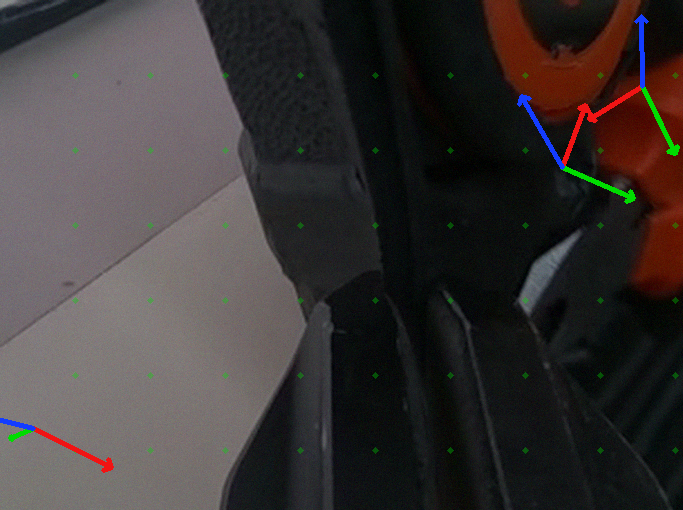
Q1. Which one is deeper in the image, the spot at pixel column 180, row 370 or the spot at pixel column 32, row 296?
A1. The spot at pixel column 32, row 296.

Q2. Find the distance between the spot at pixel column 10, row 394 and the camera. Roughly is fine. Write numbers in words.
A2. Twenty-three centimetres.

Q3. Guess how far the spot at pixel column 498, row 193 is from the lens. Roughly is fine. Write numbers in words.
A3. Eleven centimetres.

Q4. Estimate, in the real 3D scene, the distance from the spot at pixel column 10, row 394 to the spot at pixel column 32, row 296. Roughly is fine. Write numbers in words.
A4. Four centimetres.

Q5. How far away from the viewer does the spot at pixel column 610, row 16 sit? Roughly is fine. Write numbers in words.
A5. Eleven centimetres.

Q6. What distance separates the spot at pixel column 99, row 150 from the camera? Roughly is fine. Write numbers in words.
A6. Thirty-one centimetres.

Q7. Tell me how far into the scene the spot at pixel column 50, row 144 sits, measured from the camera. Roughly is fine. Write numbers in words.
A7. Thirty-two centimetres.

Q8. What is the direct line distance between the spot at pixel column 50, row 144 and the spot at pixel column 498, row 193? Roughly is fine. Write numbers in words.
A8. Twenty-five centimetres.

